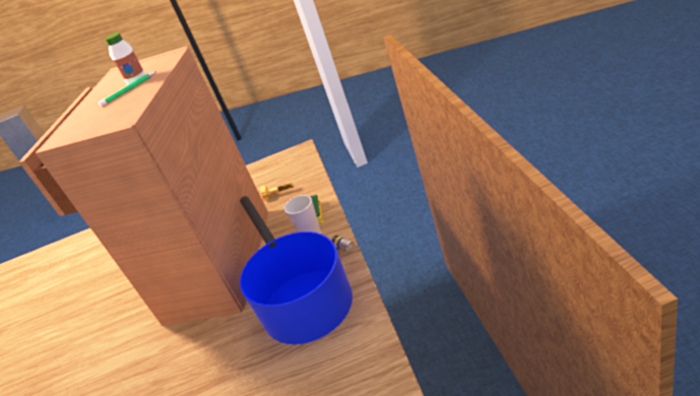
Q1. From this vantage point, how far off is the bottle at (124,58) in m?
A1. approx. 1.07 m

Q2. What's the depth of the pen at (125,89) in this frame in m?
A2. approx. 1.07 m

Q3. Is the cup at (303,217) more distant from the camera than 0.5 m? Yes or no?
A3. yes

Q4. Let me know the depth of the point at (277,325). Measure in m.
A4. approx. 1.05 m

Q5. In three-dimensional space, how far apart are the bottle at (124,58) and the pot at (293,279) in m?
A5. approx. 0.57 m

Q6. The point at (458,151) or the point at (78,186): which one is farther away from the camera?
A6. the point at (458,151)

Q7. Guess how far the pot at (293,279) is from the lens. Measure in m.
A7. approx. 1.23 m

Q8. Compare the depth of the point at (169,272) and the point at (407,249). Which is farther?
A8. the point at (407,249)

